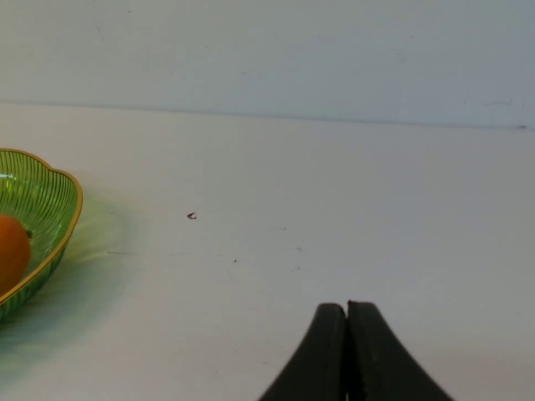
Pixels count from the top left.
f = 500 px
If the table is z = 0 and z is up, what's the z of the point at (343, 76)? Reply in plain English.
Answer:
Measured up from the table, the point at (343, 76) is at 51 mm.
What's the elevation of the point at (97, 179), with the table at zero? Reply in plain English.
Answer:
Relative to the table, the height of the point at (97, 179) is 0 mm.
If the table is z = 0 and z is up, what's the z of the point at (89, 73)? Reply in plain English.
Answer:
The point at (89, 73) is 39 mm above the table.
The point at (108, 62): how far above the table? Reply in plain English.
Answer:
The point at (108, 62) is 53 mm above the table.
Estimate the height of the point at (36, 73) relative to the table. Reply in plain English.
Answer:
Relative to the table, the height of the point at (36, 73) is 36 mm.
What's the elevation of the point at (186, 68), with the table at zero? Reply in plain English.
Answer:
The point at (186, 68) is 51 mm above the table.
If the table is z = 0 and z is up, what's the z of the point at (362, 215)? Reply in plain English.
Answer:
The point at (362, 215) is 0 mm above the table.
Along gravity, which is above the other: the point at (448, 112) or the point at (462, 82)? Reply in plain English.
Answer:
The one that's higher is the point at (462, 82).
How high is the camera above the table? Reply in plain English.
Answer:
The lens's height over the table is 239 mm.
